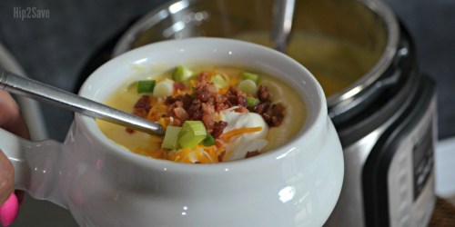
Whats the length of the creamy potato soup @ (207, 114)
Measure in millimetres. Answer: ~101 mm.
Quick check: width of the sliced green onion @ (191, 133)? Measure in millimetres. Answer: ~11 mm.
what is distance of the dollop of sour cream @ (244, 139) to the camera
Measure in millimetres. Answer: ~459 mm.
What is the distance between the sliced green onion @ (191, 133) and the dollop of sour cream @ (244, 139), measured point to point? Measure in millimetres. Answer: ~28 mm.
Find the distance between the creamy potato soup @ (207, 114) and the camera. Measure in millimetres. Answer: ~460 mm.
